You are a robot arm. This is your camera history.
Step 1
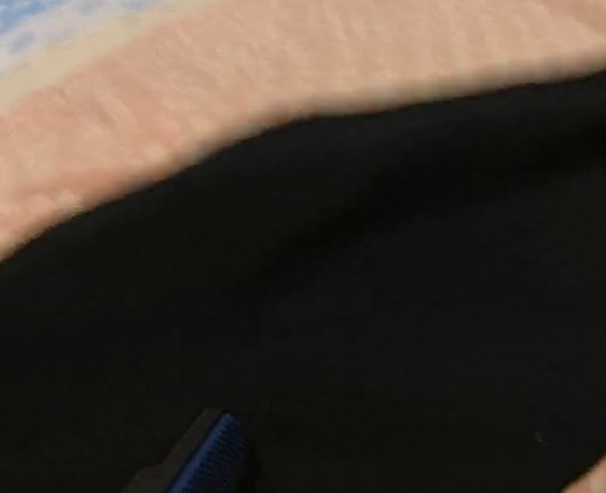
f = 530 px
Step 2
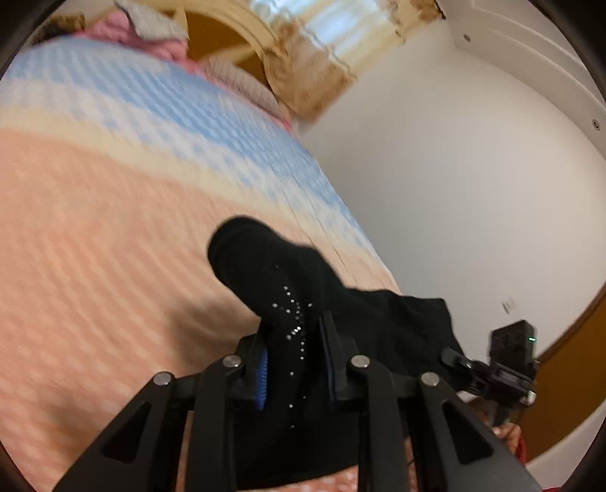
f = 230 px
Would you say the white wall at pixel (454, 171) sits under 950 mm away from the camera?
No
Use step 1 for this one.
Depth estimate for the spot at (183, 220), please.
Roughly 179 mm from the viewpoint.
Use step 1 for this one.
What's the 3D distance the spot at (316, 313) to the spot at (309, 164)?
56 mm or so.
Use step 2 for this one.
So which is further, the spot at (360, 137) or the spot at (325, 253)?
The spot at (360, 137) is further away.
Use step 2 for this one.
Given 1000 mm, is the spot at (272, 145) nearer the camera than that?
Yes
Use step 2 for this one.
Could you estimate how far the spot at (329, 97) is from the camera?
Close to 1539 mm.
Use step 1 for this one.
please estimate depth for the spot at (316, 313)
It's roughly 153 mm from the lens.
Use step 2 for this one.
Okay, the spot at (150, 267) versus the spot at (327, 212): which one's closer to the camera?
The spot at (150, 267) is in front.
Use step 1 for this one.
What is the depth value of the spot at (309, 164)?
It's about 182 mm away.
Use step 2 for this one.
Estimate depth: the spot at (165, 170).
About 292 mm from the camera.
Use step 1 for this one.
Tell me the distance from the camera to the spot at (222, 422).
Approximately 113 mm.
